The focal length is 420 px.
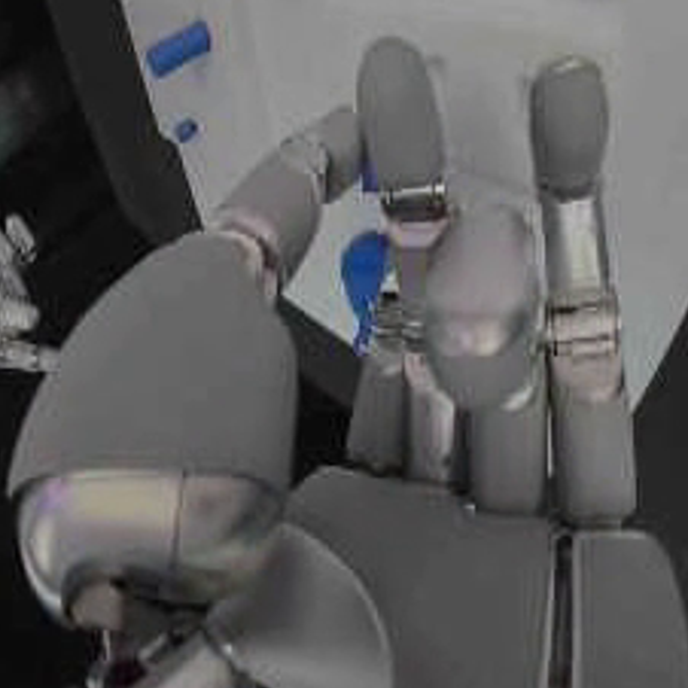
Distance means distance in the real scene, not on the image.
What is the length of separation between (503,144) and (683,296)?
8.7 centimetres

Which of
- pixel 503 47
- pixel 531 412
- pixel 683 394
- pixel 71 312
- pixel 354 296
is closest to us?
pixel 531 412

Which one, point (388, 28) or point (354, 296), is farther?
point (354, 296)

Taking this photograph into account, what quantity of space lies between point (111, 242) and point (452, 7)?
1159 mm

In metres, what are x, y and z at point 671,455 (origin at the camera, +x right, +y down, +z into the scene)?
(0.172, 0.056, 0.180)

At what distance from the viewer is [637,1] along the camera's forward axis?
0.08 m

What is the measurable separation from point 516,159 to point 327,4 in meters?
0.10

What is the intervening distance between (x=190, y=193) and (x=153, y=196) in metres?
0.14

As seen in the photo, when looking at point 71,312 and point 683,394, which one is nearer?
point 683,394

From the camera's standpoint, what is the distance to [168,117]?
0.29 meters

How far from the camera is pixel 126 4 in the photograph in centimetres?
23.7

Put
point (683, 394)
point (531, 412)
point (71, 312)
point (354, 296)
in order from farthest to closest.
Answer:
point (71, 312), point (354, 296), point (683, 394), point (531, 412)

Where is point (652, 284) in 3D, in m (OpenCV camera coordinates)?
(0.120, -0.013, 0.134)

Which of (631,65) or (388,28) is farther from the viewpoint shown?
(388,28)

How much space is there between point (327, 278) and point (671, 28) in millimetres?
236

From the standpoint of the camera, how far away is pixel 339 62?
163 mm

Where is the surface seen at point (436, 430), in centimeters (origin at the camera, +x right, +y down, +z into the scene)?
(2.0, 1.6, 9.1)

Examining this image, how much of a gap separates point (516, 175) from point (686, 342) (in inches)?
3.83

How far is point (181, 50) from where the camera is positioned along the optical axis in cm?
18.5

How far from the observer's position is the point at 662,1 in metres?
0.08

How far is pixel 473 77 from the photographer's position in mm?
126

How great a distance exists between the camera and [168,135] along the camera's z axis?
0.31m

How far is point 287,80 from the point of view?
0.20 metres
